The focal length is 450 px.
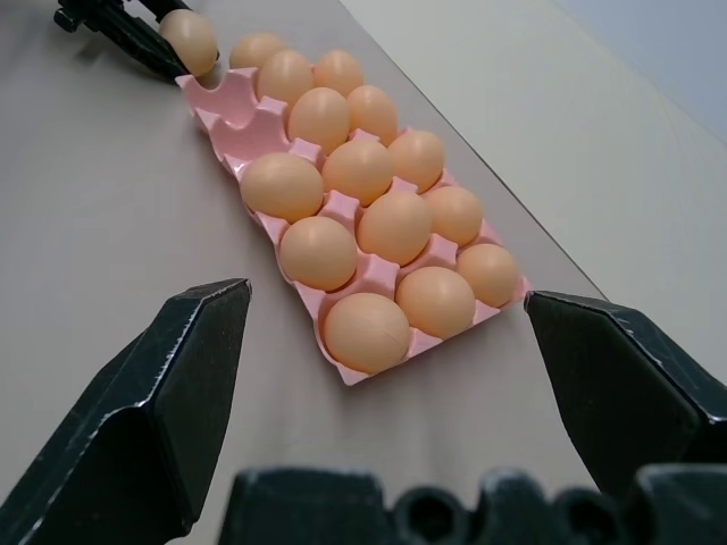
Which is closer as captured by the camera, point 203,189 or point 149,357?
point 149,357

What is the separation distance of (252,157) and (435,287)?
0.482 feet

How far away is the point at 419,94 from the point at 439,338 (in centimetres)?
27.8

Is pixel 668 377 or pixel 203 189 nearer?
pixel 668 377

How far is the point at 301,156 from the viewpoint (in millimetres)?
273

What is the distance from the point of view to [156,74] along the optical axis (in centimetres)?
33.5

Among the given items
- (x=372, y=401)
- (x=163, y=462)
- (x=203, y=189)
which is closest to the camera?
(x=163, y=462)

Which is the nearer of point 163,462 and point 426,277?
point 163,462

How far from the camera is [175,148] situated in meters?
0.30

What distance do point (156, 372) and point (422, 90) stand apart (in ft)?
1.39

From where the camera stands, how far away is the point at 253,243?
0.892ft

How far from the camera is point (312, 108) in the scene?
0.944 feet

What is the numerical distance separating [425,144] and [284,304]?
14.0 cm

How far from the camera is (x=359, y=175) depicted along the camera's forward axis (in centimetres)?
26.5

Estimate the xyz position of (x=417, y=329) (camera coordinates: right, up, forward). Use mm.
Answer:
(31, -30, 231)

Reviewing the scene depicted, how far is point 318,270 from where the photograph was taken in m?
0.23

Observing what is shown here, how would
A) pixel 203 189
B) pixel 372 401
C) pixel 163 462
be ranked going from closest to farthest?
pixel 163 462
pixel 372 401
pixel 203 189

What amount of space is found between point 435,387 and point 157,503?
19.7 cm

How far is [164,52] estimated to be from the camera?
1.016ft

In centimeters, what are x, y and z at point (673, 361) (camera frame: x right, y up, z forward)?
(4.5, -1.3, 6.3)

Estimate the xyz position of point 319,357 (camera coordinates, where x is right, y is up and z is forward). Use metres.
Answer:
(-0.020, -0.046, 0.238)

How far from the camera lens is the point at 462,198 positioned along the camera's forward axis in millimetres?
278
